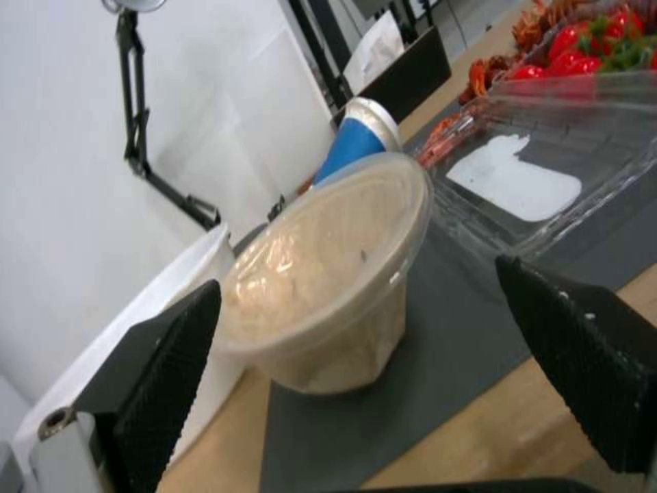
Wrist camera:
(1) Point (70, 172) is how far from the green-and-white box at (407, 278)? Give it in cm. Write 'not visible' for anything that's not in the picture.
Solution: not visible
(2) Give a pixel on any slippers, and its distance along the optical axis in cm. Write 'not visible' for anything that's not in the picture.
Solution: not visible
